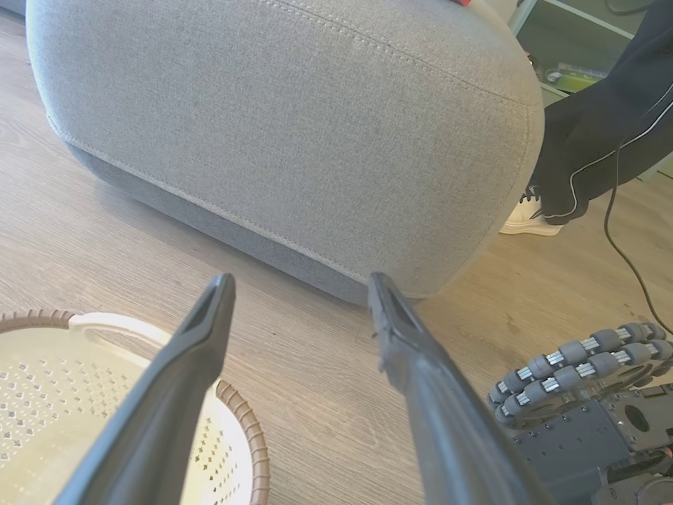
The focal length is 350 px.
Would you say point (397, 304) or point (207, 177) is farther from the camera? Point (207, 177) is the farther one.
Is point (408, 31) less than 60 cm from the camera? Yes
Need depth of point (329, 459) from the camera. I'd say 36.7 cm.
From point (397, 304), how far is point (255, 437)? ~17.7 cm
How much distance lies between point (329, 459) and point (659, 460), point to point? Estimated: 31.0 cm.
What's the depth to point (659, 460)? Estimated at 32.3 cm.
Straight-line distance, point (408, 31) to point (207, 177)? Estimated: 24.1 cm.
